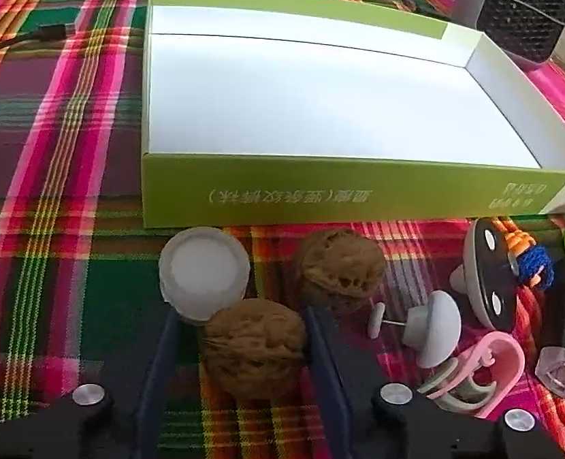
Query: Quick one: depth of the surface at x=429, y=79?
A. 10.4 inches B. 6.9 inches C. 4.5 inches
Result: A
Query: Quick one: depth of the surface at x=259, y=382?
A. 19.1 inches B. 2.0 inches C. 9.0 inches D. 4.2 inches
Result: D
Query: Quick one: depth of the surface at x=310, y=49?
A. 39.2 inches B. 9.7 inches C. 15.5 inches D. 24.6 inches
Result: B
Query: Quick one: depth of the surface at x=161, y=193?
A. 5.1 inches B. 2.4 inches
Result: A
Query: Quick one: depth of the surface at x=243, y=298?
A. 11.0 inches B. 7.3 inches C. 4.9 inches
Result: C
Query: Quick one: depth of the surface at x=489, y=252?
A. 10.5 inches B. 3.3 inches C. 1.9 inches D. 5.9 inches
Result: D
